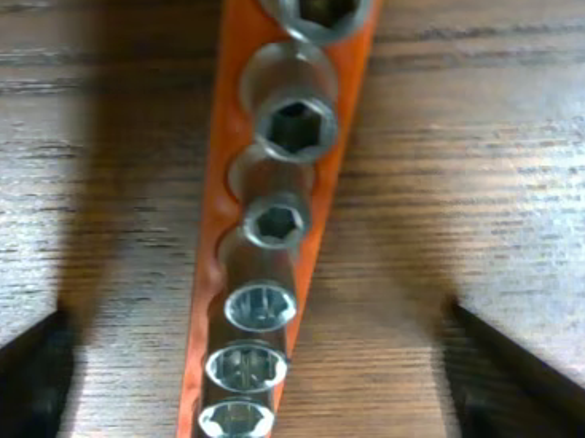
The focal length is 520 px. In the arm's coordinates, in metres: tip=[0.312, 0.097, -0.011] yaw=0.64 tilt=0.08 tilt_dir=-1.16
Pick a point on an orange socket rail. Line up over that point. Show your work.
Orange socket rail: at (252, 29)
Where the gripper would land: (258, 333)
Gap right in the picture: about 0.000 m
Gap up in the picture: about 0.061 m
Picture right, in the arm's axes = (cos(yaw), sin(yaw)) = (cos(0.64), sin(0.64)) = (0.802, 0.597)
Picture up, in the arm's axes = (-sin(yaw), cos(yaw)) = (-0.597, 0.802)
Move = gap right * picture right + gap up * picture up = 0.000 * (0.802, 0.597) + 0.061 * (-0.597, 0.802) = (-0.036, 0.049) m
Goal = tip + move = (0.312, 0.097) + (-0.036, 0.049) = (0.276, 0.146) m
Distance to move = sqrt((-0.036)^2 + 0.049^2) = 0.061 m
Lined up already (within 0.02 m)? 0.061 >= 0.02, so no
